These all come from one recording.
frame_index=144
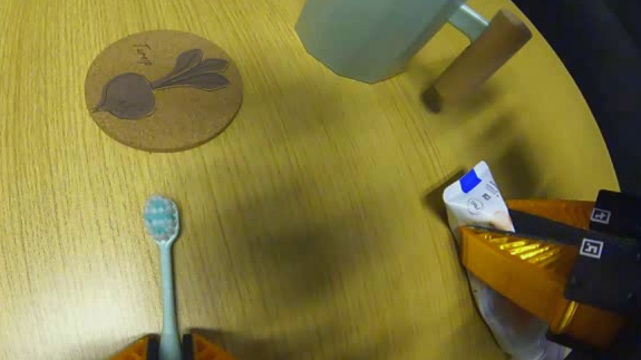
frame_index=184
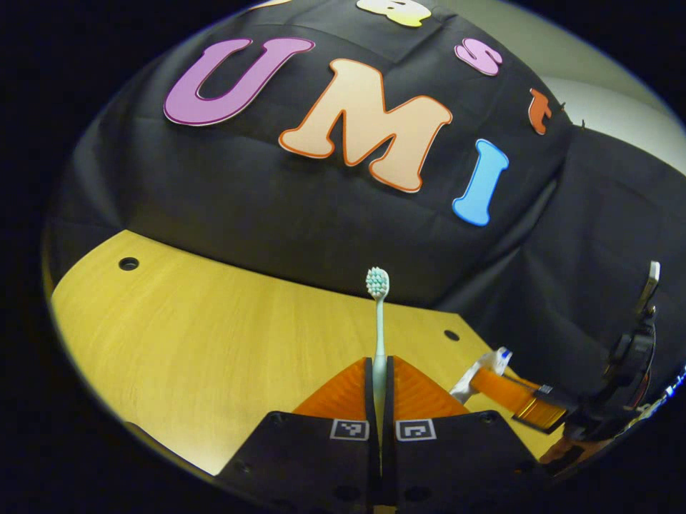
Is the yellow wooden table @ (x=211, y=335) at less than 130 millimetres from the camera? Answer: No.
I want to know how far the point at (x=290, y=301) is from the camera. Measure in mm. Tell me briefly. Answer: The camera is 494 millimetres from the point at (x=290, y=301).
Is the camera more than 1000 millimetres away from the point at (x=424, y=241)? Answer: No.
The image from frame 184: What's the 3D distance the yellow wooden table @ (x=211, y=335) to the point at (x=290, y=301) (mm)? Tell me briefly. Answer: Roughly 210 millimetres in a straight line.
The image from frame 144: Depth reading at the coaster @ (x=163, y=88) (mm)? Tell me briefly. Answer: It's about 152 millimetres away.
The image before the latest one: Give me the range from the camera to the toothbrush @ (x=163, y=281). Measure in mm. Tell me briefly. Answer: 123 millimetres.
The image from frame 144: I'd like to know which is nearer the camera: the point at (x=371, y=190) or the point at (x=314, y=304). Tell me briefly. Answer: The nearer one is the point at (x=314, y=304).
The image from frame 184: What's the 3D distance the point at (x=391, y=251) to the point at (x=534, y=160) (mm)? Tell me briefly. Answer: 672 millimetres or so.
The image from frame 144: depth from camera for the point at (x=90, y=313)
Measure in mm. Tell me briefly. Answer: Maybe 109 millimetres.
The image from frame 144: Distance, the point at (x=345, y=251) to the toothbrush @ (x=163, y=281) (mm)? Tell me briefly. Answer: It comes to 82 millimetres.
